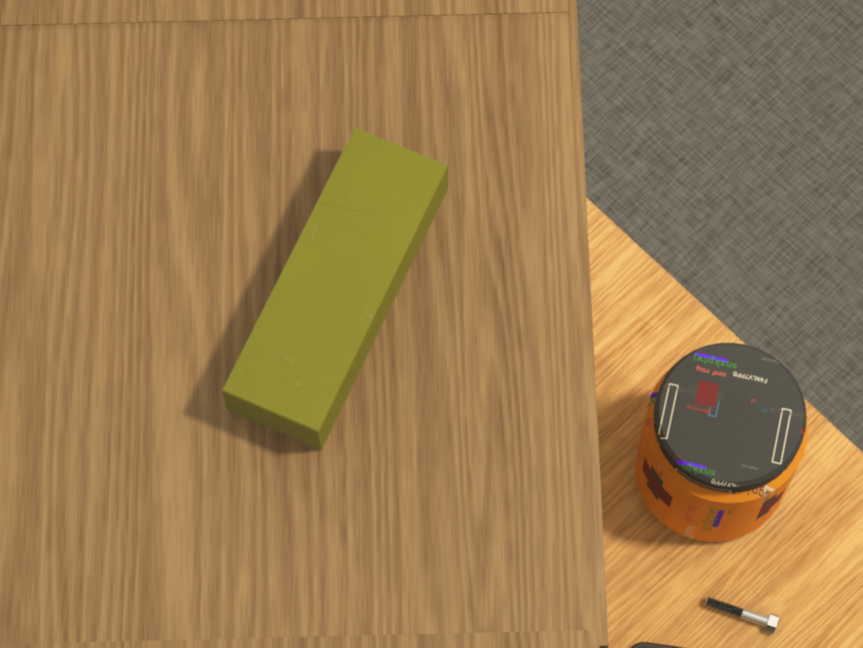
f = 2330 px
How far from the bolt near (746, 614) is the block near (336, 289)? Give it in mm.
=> 437
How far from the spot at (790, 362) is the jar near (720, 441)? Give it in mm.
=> 862
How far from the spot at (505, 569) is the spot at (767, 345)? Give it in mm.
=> 1182
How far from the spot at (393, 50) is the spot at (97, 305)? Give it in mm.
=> 160
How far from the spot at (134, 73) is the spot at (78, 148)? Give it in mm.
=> 39
